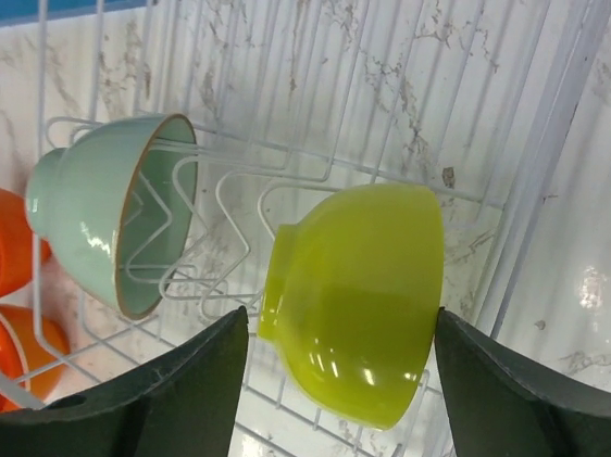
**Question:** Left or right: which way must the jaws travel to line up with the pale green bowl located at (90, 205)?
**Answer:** Should be left.

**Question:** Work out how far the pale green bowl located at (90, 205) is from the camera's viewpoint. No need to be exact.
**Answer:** Its depth is about 197 mm.

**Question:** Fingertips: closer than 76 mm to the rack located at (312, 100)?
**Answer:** No

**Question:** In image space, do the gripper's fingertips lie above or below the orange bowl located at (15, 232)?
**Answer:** The gripper's fingertips appear below the orange bowl located at (15, 232) in the photo.

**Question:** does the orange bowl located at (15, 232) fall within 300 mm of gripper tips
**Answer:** No

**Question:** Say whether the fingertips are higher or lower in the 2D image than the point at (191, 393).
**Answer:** In the 2D image, the fingertips appear higher than the point at (191, 393).

